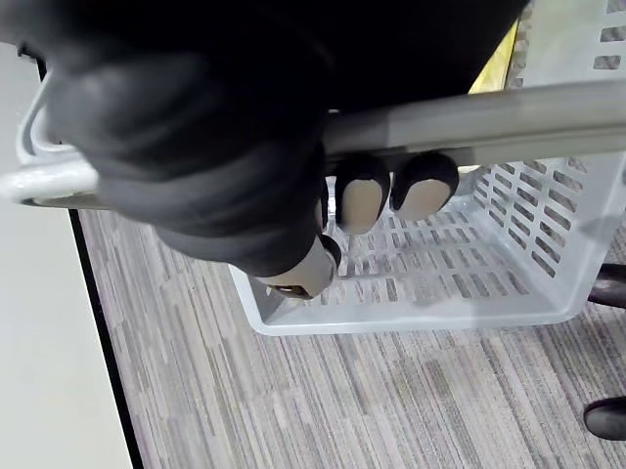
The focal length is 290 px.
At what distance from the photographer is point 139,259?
1.159 m

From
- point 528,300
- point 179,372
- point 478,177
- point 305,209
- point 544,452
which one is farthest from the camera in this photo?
point 179,372

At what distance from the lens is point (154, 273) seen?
1110 mm

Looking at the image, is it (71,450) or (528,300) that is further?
(71,450)

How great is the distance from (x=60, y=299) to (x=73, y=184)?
1.675 meters

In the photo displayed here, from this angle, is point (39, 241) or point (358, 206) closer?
point (358, 206)

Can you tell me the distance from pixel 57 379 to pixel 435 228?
1613 millimetres

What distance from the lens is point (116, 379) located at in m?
1.312

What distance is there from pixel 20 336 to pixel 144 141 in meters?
1.688

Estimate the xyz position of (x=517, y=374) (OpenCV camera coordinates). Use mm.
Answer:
(374, 226, 516)

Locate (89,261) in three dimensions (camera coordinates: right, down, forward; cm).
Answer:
(-104.2, 7.4, 142.6)

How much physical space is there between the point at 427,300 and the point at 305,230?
8.73 inches

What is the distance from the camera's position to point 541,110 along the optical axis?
7.1 centimetres

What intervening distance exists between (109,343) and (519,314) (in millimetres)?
1573

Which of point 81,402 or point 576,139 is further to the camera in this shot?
point 81,402

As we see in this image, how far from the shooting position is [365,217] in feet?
0.320

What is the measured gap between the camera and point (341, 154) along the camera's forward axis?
0.268ft

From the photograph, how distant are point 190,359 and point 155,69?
1123 millimetres

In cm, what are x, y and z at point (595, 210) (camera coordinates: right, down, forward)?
(18.9, -2.3, 19.0)

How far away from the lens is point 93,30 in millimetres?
38

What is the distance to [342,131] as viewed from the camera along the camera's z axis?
7.7 centimetres

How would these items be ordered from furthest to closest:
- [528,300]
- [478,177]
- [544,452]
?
[544,452], [478,177], [528,300]

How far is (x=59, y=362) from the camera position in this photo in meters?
1.269
